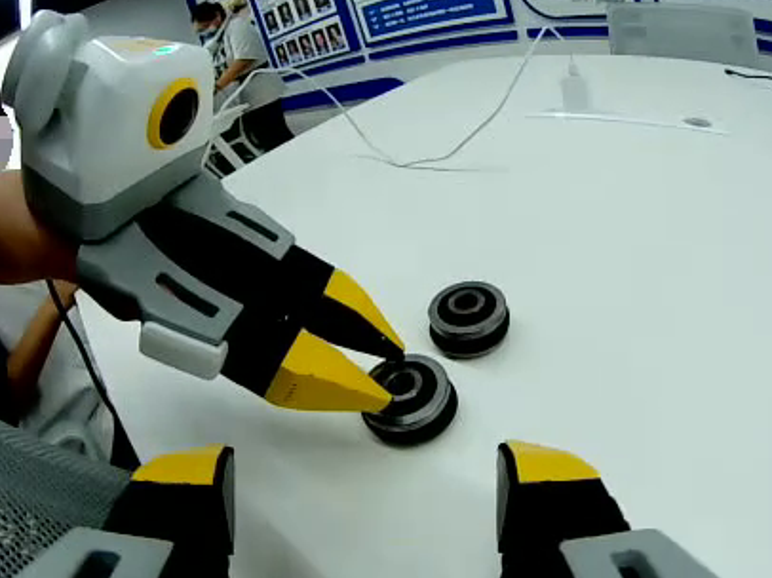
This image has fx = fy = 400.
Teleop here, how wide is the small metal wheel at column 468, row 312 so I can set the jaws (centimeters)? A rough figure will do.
4 centimeters.
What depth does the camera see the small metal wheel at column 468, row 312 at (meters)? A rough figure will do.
0.20 meters.
